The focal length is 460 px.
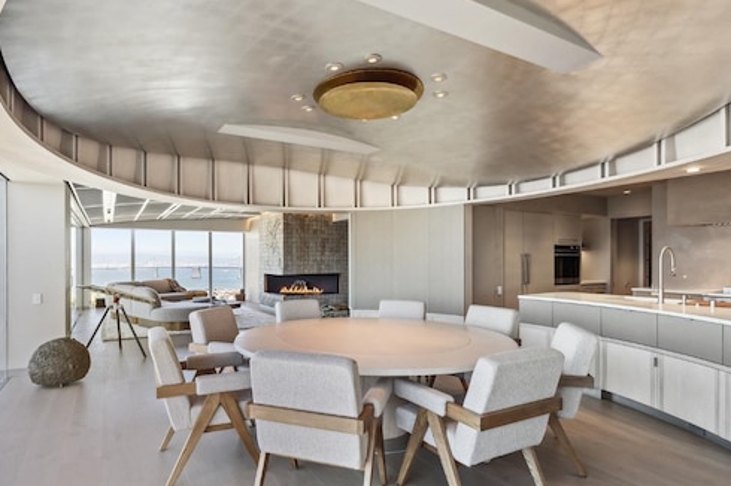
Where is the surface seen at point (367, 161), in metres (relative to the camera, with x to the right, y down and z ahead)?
(0.00, -0.91, 5.23)

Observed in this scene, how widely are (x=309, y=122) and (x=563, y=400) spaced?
2.68 meters

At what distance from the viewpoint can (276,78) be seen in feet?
9.05

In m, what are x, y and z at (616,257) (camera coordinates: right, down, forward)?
(4.34, 0.27, 8.42)

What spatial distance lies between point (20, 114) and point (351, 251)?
4.90m

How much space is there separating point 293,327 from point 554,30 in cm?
264

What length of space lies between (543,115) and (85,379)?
202 inches

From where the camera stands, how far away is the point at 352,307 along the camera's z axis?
7.02m

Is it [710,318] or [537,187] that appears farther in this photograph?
[537,187]

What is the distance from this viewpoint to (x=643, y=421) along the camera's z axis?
3.77 m

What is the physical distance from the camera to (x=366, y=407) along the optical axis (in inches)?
82.6

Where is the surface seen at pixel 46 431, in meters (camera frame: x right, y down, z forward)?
(-2.42, 1.43, 3.19)

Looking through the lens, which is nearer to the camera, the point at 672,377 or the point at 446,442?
the point at 446,442

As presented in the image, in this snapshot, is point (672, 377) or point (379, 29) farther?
point (672, 377)

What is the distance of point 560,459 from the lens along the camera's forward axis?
2974 mm

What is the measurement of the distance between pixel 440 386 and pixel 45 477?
331 centimetres

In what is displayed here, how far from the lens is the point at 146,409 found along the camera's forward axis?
3.77 meters

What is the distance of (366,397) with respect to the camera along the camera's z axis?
2292 millimetres

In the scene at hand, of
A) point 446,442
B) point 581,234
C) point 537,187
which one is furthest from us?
point 581,234

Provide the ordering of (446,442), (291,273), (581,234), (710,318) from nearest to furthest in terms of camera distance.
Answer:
1. (446,442)
2. (710,318)
3. (581,234)
4. (291,273)

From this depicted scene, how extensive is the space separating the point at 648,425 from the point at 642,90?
2.47 meters

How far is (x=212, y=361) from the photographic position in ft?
9.87

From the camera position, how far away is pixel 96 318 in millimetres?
10148
